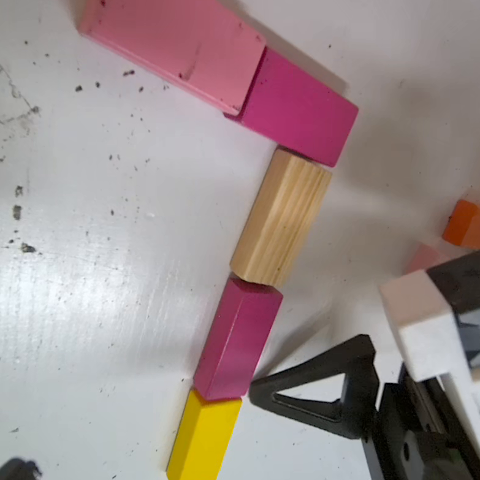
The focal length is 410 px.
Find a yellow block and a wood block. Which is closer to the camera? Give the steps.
Yellow block: at (203, 442), depth ≈ 22.9 cm
Wood block: at (279, 216), depth ≈ 19.4 cm
Comparison: 19.4 < 22.9
Closer to the camera: wood block
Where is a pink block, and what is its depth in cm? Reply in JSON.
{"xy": [170, 19], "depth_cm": 13.3}
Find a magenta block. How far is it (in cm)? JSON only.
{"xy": [295, 109], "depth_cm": 17.3}
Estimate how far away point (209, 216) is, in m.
0.189
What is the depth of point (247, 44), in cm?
15.0
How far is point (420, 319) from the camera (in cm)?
15.2
